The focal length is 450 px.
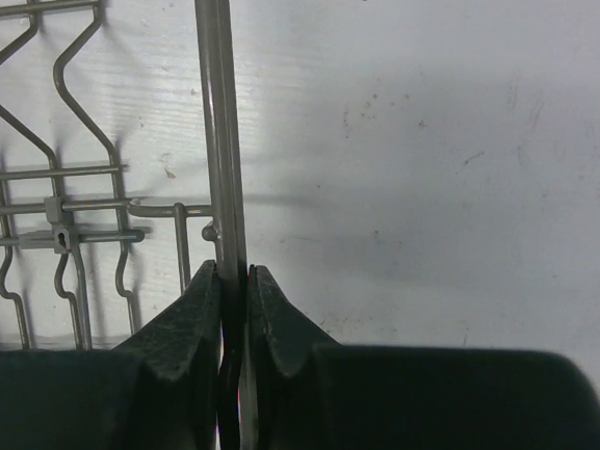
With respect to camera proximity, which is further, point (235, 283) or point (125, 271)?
point (125, 271)

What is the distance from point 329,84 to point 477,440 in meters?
0.17

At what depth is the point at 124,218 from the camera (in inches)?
7.75

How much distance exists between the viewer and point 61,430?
2.8 cm

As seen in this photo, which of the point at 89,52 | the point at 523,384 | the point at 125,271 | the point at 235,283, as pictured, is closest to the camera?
the point at 523,384

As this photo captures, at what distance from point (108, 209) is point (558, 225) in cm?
19.1

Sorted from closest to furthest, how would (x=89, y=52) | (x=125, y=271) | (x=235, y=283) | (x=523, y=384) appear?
(x=523, y=384) < (x=235, y=283) < (x=89, y=52) < (x=125, y=271)

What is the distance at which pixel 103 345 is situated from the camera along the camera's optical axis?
210 mm

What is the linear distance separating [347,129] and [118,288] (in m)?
0.13

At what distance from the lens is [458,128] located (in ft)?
0.62

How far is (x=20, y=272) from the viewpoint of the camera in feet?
0.67

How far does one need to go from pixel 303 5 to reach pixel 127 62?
0.251ft

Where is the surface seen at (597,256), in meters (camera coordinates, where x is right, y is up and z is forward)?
(0.120, -0.013, 0.198)

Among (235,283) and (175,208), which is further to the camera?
(175,208)

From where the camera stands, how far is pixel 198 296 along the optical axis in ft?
0.35

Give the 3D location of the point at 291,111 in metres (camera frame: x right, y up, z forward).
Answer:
(-0.004, 0.047, 0.187)

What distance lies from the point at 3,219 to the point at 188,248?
0.298ft

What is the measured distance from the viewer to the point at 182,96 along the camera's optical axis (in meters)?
0.19

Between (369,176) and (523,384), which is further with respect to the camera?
(369,176)

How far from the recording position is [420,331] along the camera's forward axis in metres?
0.21

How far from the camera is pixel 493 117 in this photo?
0.614ft

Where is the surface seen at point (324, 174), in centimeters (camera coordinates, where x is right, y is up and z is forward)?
(1.0, 2.1, 19.2)

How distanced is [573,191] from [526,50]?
0.06m
